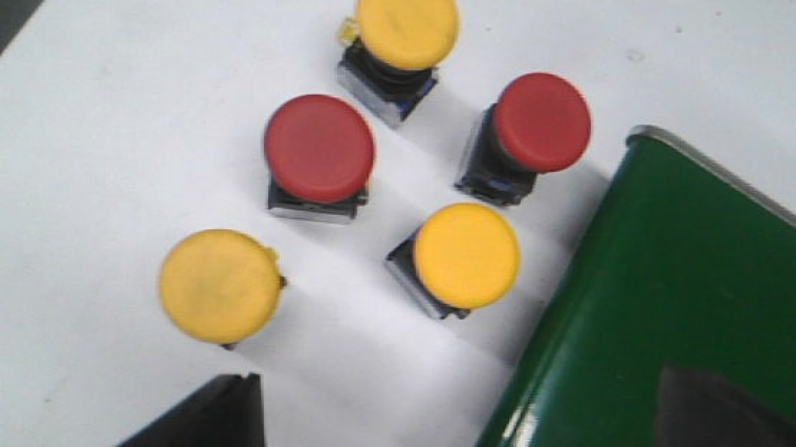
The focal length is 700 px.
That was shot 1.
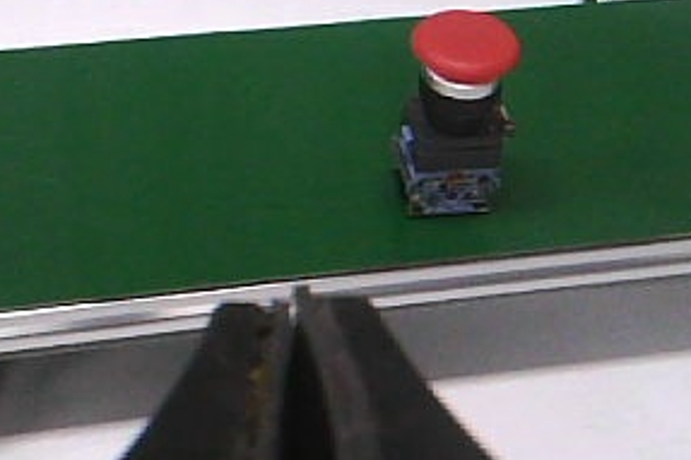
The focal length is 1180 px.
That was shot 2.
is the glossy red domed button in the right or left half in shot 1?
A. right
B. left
A
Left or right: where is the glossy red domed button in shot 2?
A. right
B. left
A
